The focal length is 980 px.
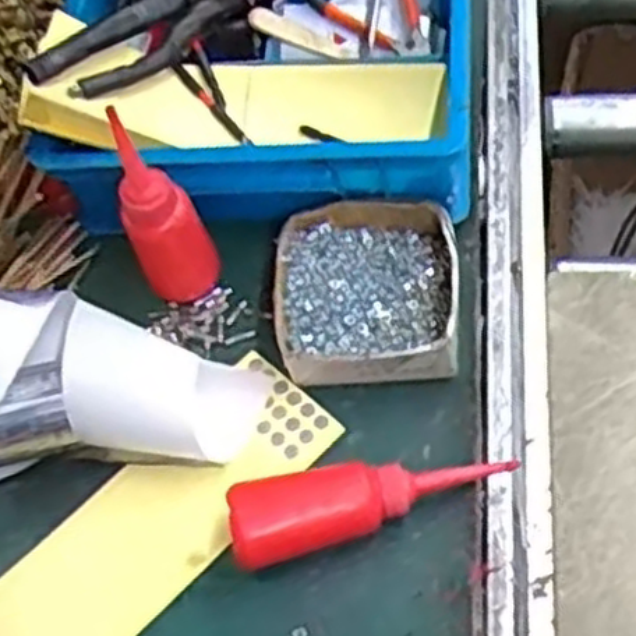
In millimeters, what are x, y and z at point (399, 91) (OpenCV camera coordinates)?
(54, -148, 644)

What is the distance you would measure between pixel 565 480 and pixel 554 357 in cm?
8.3

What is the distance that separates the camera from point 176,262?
24.88 inches

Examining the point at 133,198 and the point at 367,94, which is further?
the point at 367,94

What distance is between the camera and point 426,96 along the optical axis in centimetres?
64.1

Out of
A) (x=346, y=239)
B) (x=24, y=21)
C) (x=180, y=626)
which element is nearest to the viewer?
(x=180, y=626)

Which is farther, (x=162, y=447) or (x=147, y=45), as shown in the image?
(x=147, y=45)

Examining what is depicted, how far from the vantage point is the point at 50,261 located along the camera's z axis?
27.25 inches

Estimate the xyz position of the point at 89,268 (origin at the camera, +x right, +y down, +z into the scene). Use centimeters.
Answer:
(-15.2, -3.3, 69.2)

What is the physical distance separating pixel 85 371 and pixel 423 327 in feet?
0.667

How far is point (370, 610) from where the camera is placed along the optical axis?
553 mm

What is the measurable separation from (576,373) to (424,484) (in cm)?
13.3

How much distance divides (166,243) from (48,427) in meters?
0.128

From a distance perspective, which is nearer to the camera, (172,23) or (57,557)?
(57,557)

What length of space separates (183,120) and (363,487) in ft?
0.878

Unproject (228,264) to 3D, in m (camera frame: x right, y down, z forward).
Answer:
(-0.059, -0.036, 0.675)

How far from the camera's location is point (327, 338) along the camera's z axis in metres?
0.623

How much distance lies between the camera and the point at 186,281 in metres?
0.649

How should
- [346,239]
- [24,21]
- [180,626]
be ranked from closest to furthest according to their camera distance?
1. [180,626]
2. [346,239]
3. [24,21]

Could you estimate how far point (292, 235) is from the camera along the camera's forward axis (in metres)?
0.644

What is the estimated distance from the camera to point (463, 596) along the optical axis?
54.3cm

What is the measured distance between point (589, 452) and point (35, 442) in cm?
33.2

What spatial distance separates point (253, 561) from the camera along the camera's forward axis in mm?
553
